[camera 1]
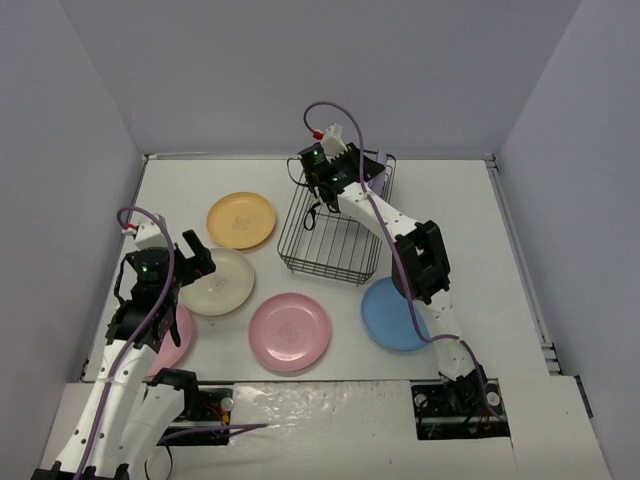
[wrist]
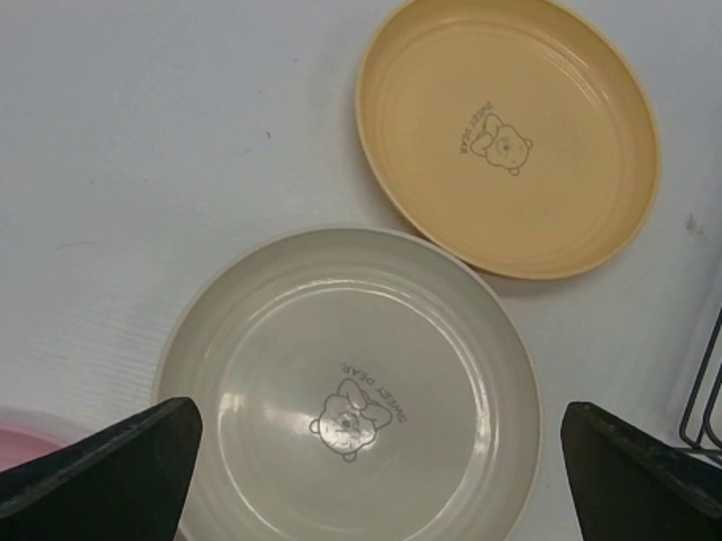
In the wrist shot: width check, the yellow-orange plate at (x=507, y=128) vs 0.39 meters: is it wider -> no
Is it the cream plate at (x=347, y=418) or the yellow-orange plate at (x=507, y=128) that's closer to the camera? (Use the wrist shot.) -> the cream plate
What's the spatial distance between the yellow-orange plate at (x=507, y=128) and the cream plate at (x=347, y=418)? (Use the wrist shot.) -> about 0.21 meters
